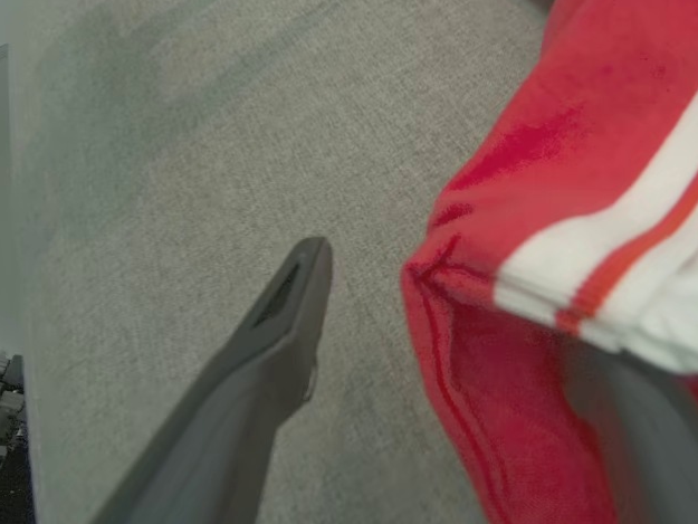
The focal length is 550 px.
(1) what is distance between the spot at <659, 73> and the spot at <622, 337>
Use mm. No need to be exact.
Solution: About 60 mm
(2) Depth estimate for the spot at <105, 229>, please. Use mm. No need to be exact.
Solution: About 197 mm
(3) Compute the norm of the vector from the spot at <326, 492> to the spot at <40, 43>. Use mm. No need to be exact.
Solution: About 270 mm
